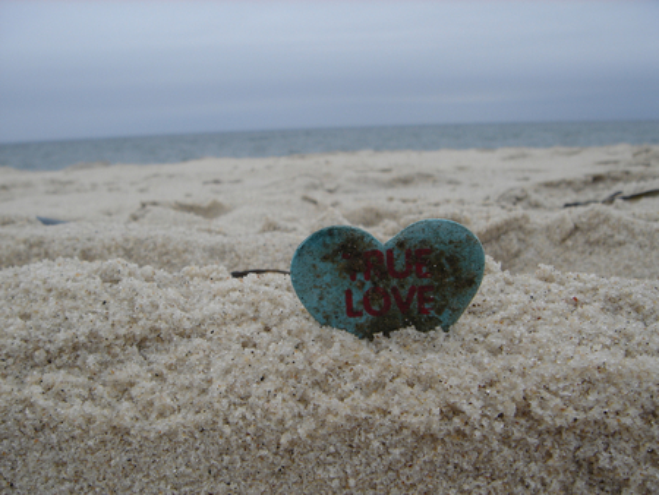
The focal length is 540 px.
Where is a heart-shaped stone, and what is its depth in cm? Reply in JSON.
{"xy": [388, 277], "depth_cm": 7.4}
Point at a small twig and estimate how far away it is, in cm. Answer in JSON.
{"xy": [258, 271], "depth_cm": 9.4}
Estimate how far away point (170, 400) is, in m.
0.066
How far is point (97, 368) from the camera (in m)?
0.070
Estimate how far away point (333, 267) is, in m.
0.074
